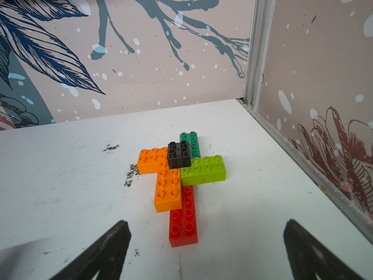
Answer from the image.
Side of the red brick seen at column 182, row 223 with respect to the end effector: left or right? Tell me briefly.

The answer is left.

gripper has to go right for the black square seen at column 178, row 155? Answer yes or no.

No

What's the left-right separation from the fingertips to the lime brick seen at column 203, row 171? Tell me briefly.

Probably 0.006 metres to the left.

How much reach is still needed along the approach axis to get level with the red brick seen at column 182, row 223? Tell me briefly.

Around 0.062 metres forward.

